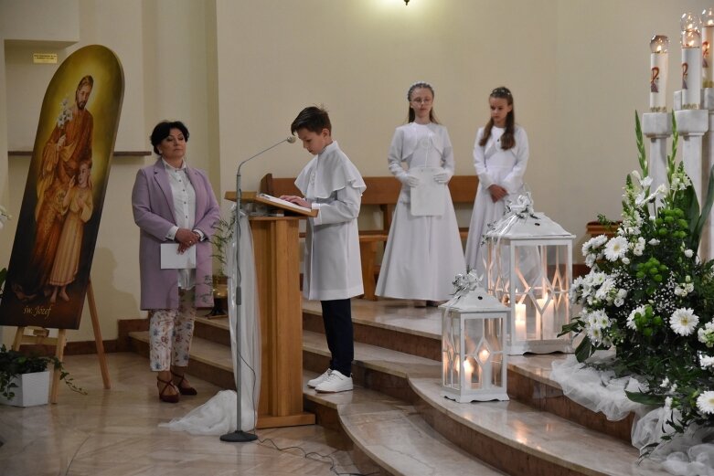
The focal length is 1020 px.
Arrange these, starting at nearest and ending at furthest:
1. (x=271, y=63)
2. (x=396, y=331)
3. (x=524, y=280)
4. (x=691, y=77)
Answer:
(x=691, y=77), (x=524, y=280), (x=396, y=331), (x=271, y=63)

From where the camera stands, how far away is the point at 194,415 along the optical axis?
534 centimetres

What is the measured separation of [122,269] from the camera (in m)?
7.90

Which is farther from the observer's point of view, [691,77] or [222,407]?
[222,407]

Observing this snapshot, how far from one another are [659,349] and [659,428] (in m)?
0.42

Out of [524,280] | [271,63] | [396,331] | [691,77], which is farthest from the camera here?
[271,63]

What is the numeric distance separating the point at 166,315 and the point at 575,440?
288 centimetres

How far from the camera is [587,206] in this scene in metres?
9.01

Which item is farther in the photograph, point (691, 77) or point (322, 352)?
point (322, 352)

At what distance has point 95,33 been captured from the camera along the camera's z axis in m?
7.80

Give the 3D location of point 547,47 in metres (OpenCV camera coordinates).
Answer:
(1.67, -1.68, 8.94)

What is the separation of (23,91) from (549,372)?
4959mm

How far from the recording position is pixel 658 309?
143 inches

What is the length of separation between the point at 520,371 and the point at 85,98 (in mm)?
3167

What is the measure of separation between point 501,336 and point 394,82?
457cm

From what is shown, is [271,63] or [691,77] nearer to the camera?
[691,77]

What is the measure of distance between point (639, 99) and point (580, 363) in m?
5.37

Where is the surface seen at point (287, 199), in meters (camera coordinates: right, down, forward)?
(-0.35, -0.20, 5.16)

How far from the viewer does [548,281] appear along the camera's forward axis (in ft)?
15.7

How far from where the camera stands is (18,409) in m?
5.81

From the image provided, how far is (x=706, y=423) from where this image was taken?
126 inches

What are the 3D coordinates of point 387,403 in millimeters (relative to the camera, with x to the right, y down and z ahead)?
(153, 839, 5148)

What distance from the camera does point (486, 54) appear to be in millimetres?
8828
